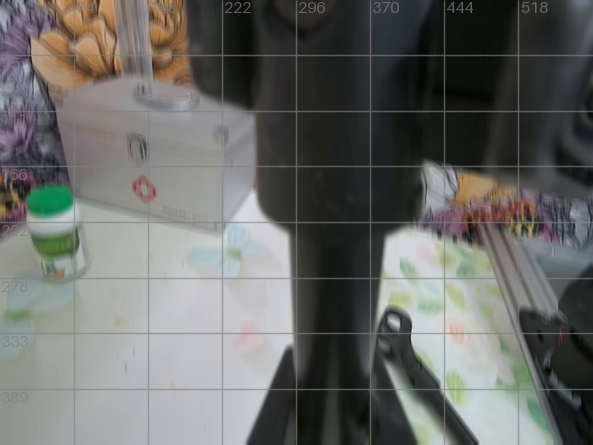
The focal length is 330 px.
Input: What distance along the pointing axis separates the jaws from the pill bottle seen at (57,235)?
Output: 9.8 inches
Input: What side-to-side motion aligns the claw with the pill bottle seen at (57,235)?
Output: left by 12.4 inches
